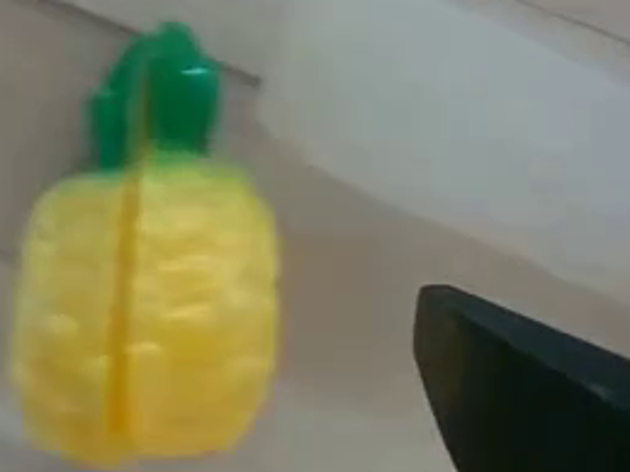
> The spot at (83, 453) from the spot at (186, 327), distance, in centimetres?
approx. 3 centimetres
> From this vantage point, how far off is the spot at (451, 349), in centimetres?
approx. 11 centimetres
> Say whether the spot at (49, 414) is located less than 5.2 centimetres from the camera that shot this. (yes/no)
no
